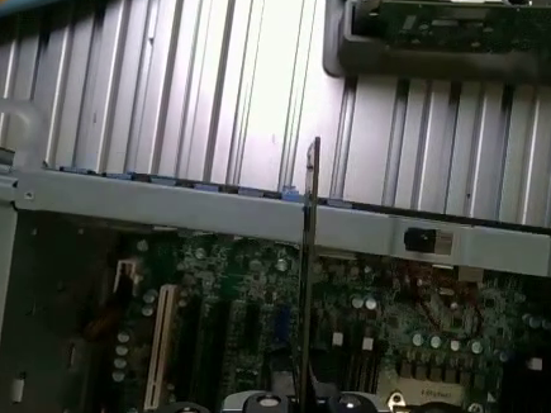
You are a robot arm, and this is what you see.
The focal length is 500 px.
[request] What's the range from the camera to the green board near [423, 327] in mm?
[reply] That's 354 mm.
[request] What's the range from the camera to point [424, 326] in mm?
[reply] That's 354 mm.
[request] What's the range from the camera to point [308, 15] in mm?
[reply] That's 383 mm.
[request] What's the range from the camera to point [226, 364] in mm?
[reply] That's 350 mm.
[request] What's the range from the camera to point [44, 186] in mm?
[reply] That's 205 mm.
[request] What's the range from the camera to point [161, 82] in mm?
[reply] That's 375 mm.
[request] Range to point [53, 141] in mm?
[reply] About 368 mm from the camera.
[request] Give me the depth of point [84, 189]. (in mm)
[reply] 204 mm, roughly.
